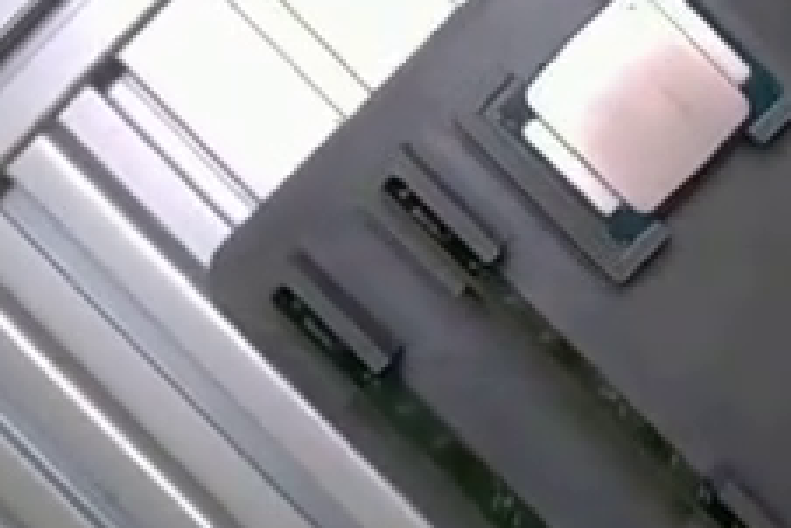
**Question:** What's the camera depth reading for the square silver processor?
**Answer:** 322 millimeters

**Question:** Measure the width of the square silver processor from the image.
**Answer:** 48 millimeters

